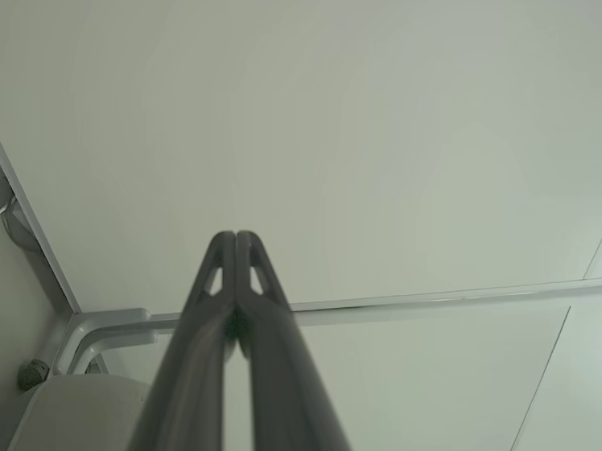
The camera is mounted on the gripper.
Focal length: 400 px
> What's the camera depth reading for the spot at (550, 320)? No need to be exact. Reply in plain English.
The depth of the spot at (550, 320) is 1.00m.
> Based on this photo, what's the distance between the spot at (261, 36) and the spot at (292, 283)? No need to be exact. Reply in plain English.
The actual distance between the spot at (261, 36) and the spot at (292, 283) is close to 0.51m.
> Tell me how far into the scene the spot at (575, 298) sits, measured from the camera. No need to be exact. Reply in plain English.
The depth at the spot at (575, 298) is 0.96m.
